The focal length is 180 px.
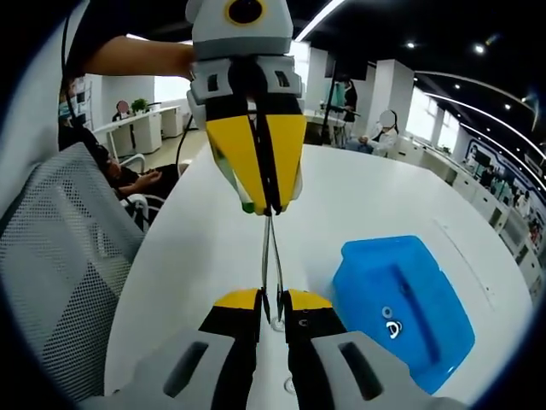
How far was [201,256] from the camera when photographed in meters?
0.190

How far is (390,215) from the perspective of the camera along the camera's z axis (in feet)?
0.992

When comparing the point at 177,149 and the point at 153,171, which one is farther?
the point at 177,149

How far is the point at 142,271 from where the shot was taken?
0.511 ft

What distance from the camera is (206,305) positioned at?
0.144 m

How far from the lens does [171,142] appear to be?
119.55 inches

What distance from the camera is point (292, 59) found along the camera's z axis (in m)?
0.110

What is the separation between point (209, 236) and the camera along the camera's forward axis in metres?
0.218

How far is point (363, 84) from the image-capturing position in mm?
3204

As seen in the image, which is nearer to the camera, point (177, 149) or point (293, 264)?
point (293, 264)

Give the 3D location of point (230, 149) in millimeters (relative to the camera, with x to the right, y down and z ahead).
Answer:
(-20, -28, 79)

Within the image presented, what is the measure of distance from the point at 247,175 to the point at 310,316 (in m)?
0.073

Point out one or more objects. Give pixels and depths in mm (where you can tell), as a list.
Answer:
- grey mesh chair (52, 272)
- blue container (409, 266): 175 mm

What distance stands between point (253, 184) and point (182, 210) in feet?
0.722

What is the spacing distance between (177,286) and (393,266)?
257 mm

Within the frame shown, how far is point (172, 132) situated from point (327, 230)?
414.1 centimetres

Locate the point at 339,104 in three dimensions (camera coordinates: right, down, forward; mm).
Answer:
(642, -1034, 1492)
